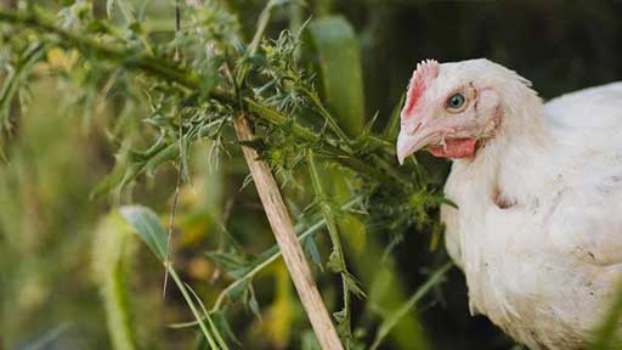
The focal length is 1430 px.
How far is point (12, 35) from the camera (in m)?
0.552
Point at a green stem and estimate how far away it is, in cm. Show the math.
Location: (265, 263)
Opposite edges: (170, 326), (360, 197)
Size in the image = √((360 − 170)² + (326 − 197)²) = 230 px
Actual size ≈ 11.1 cm
Depth = focal length × actual size / size in the image = 1430 × 11.1 / 230 = 69.0 cm
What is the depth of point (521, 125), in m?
0.659
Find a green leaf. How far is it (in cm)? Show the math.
Location: (339, 69)
Opposite edges: (327, 17), (355, 135)
Size in the image = √((355 − 327)² + (135 − 17)²) = 121 px
Actual size ≈ 6.2 cm
Depth = focal length × actual size / size in the image = 1430 × 6.2 / 121 = 73.3 cm
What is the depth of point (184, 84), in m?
0.576
